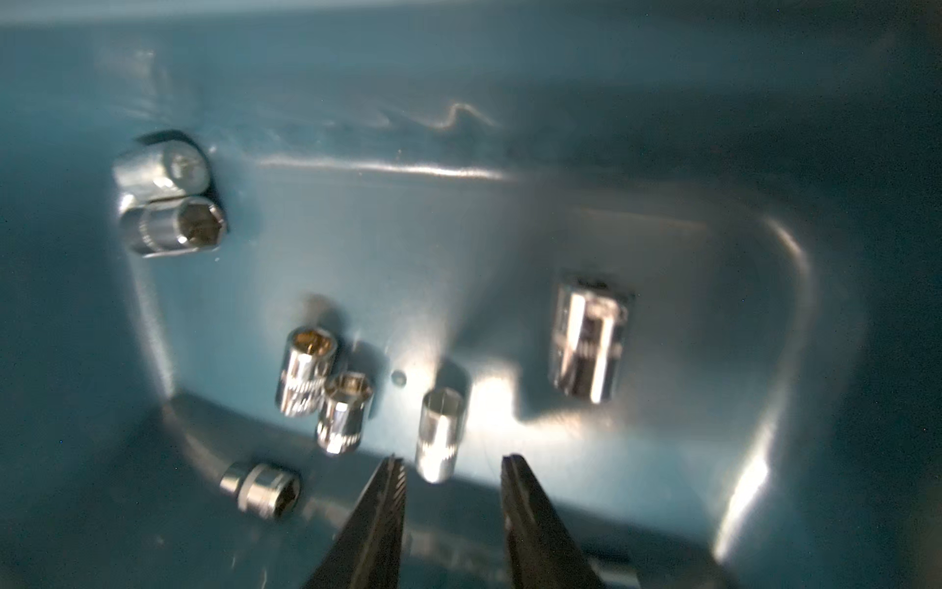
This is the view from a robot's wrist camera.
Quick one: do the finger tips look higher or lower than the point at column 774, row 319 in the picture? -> Lower.
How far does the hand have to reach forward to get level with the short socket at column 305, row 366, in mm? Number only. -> 22
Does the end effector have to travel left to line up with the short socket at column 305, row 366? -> Yes.
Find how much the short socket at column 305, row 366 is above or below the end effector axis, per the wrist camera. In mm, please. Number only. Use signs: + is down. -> -20
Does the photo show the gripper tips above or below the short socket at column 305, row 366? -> Below.
